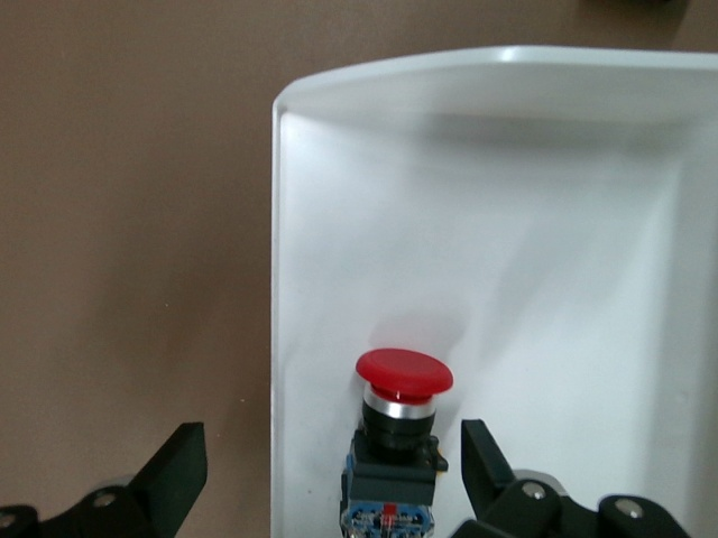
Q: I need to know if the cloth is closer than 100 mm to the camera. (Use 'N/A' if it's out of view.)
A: N/A
